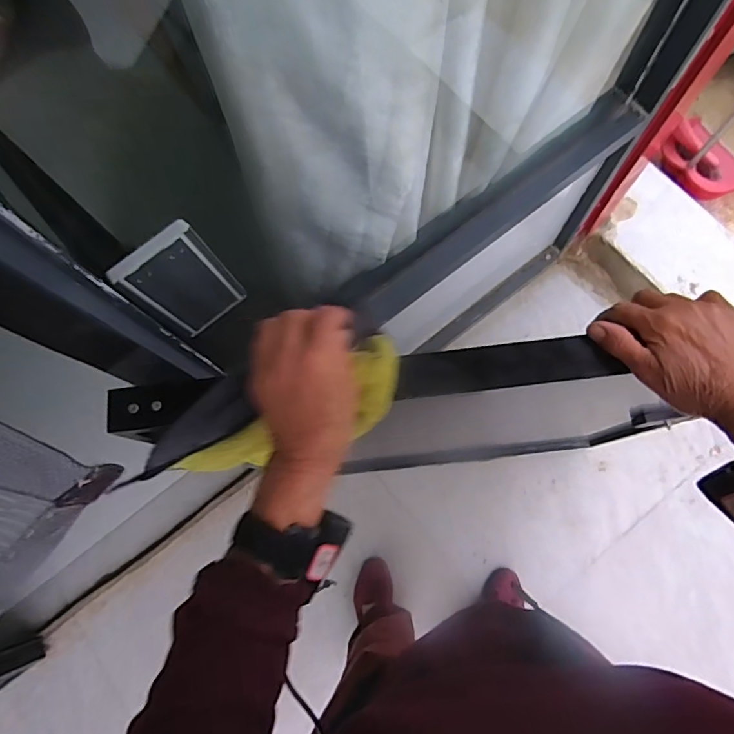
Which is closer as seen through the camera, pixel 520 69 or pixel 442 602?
pixel 520 69

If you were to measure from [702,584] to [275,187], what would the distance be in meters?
1.269

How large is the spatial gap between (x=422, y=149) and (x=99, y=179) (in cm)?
186.5

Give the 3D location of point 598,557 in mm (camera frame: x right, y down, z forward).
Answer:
(564, 465, 1237)

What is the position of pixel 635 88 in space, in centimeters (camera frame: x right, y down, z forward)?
(46.4, -48.2, 87.5)

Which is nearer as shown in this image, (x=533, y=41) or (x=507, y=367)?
(x=507, y=367)

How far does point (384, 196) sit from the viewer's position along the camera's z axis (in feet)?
2.227

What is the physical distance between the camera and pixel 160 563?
1282 millimetres

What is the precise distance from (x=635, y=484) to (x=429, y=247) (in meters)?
0.845

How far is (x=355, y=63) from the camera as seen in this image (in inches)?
17.89

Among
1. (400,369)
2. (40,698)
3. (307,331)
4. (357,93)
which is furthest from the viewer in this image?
(40,698)

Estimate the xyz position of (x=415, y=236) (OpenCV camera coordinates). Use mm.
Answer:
(78, -213, 826)

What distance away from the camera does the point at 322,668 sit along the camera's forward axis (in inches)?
45.85

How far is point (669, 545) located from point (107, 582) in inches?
53.83

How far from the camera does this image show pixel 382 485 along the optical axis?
1.264m

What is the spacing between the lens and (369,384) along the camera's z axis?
41.9 centimetres

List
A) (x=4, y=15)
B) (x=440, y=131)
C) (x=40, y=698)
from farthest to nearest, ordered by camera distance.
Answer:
(x=4, y=15)
(x=40, y=698)
(x=440, y=131)

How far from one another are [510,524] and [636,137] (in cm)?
89.4

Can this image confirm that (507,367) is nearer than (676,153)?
Yes

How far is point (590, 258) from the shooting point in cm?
141.8

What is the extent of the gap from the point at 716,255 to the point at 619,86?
701 millimetres

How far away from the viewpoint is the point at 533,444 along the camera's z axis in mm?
1306

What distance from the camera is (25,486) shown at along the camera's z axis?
1.112 ft
